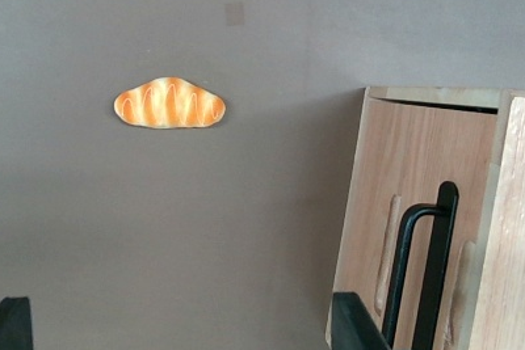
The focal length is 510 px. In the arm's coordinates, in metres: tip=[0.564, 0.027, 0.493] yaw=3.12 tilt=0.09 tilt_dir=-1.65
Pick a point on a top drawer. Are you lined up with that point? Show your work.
Top drawer: pixel (473, 161)
Going straight down, the gripper lands at: (203, 128)
Offset right in the image ≈ 0.202 m
Offset up in the image ≈ 0.002 m
Image right, in the arm's axes = (cos(yaw), sin(yaw)) = (cos(3.12), sin(3.12)) = (-1.000, 0.022)
Image up, in the arm's axes = (-sin(yaw), cos(yaw)) = (-0.022, -1.000)
Move = offset right × image right + offset up × image up = 0.202 × (-1.000, 0.022) + 0.002 × (-0.022, -1.000) = (-0.202, 0.002) m
Target = tip + move = (0.564, 0.027) + (-0.202, 0.002) = (0.362, 0.029) m
Distance to move = √((-0.202)² + 0.002²) = 0.202 m
Lined up (within 0.02 m)? 0.202 ≥ 0.02, so no
